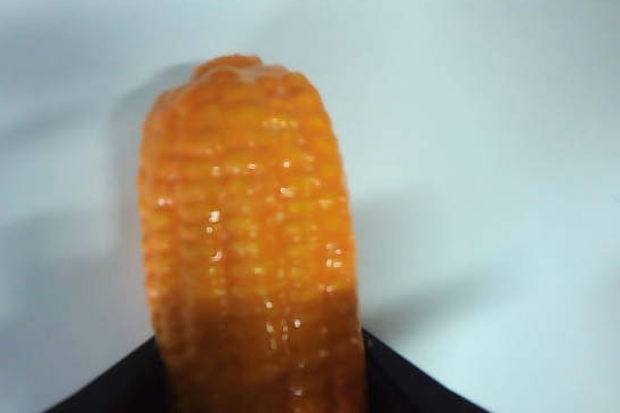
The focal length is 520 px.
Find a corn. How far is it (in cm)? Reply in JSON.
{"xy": [252, 275], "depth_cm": 10.0}
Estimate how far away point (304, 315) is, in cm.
10.2
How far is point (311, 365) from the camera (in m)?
0.102
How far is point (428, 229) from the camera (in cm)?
16.6
